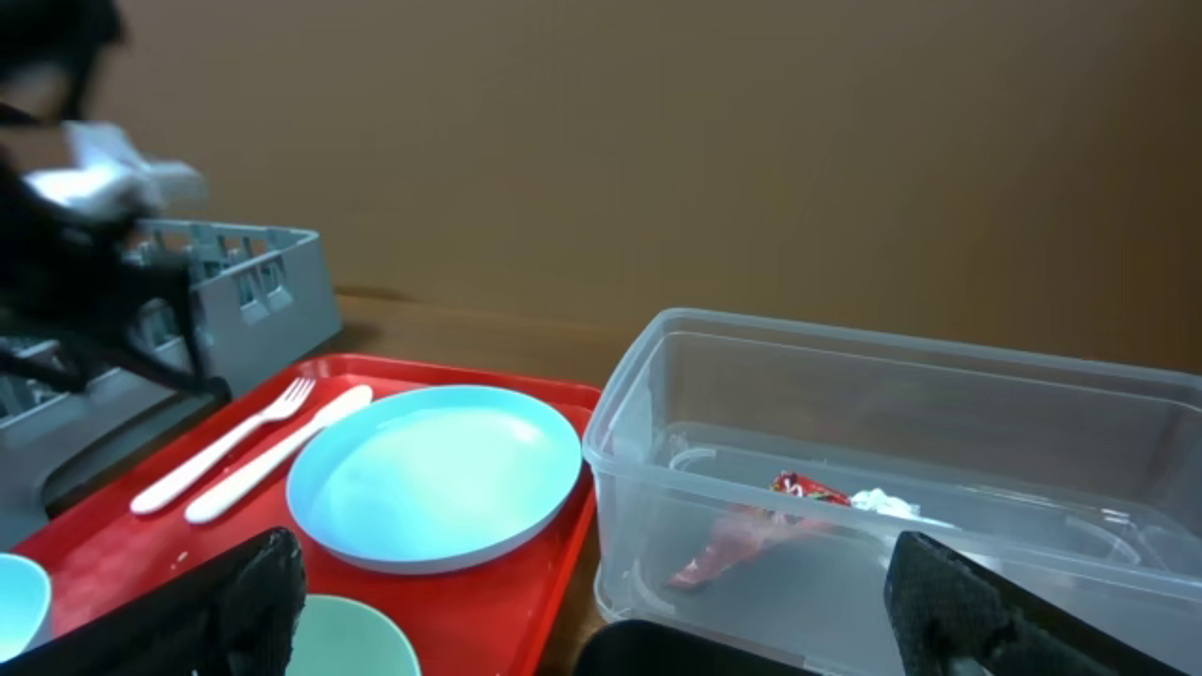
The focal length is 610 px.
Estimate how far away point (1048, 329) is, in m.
0.532
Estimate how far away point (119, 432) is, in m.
0.405
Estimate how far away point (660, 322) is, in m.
0.391
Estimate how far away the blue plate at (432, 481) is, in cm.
37.6
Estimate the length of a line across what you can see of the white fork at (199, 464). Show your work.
Physical size: about 15.7 cm
Opposite edges: (133, 513), (314, 382)
Size in the image = sqrt((314 - 133)^2 + (513 - 382)^2) = 223 px
